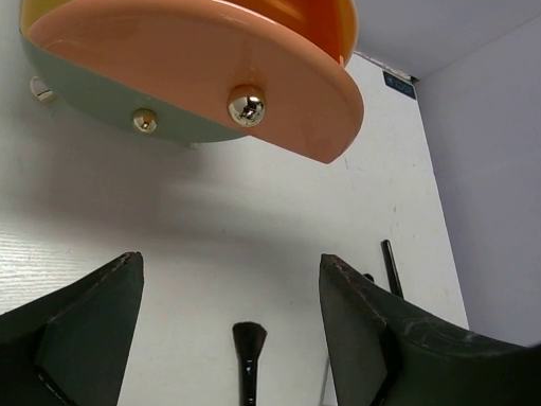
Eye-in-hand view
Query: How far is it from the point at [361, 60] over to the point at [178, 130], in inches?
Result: 19.4 inches
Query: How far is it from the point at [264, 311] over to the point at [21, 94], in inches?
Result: 12.8 inches
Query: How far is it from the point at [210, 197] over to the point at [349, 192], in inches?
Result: 10.0 inches
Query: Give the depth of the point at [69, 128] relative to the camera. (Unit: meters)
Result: 0.377 meters
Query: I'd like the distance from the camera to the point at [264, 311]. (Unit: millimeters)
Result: 464 millimeters
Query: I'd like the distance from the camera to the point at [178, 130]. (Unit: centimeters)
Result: 39.8 centimeters
